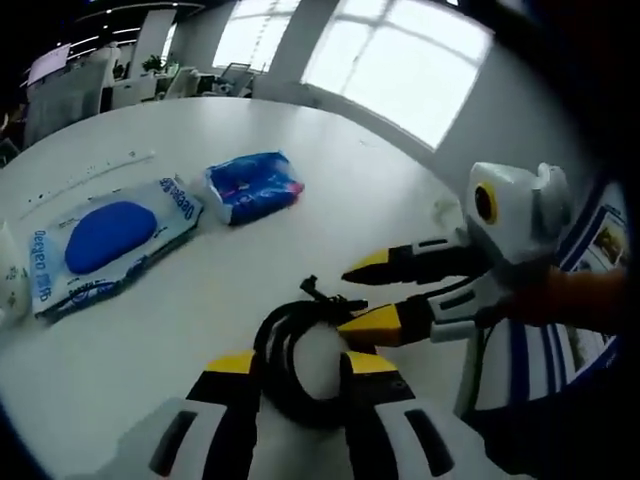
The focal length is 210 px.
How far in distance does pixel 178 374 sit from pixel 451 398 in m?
0.277

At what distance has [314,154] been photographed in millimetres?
401

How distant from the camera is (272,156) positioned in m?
0.267

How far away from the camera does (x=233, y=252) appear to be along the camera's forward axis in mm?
193

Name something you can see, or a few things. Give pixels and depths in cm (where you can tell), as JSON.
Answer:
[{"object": "white table", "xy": [330, 160], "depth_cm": 40.6}, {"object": "black coiled cable", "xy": [272, 335]}, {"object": "tissue pack", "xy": [250, 185], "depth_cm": 24.4}, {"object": "bag", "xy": [100, 240]}]

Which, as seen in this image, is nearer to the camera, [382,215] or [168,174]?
[168,174]

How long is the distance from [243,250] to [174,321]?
95 mm

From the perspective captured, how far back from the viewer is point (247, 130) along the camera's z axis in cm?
39.8

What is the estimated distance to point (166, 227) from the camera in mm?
177

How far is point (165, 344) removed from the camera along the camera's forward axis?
12.0 cm

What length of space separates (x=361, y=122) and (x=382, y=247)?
199.0cm

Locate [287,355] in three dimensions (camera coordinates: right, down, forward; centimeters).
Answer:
(-1.7, 7.2, 13.5)

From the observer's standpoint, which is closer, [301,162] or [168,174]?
[168,174]

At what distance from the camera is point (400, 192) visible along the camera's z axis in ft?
1.471

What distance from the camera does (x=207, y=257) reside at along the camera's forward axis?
180mm

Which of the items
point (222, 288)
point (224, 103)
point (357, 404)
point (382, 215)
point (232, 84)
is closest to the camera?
point (357, 404)

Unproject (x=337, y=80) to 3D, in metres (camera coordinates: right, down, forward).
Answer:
(0.270, -1.839, 1.706)

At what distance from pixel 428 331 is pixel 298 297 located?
11.2 cm
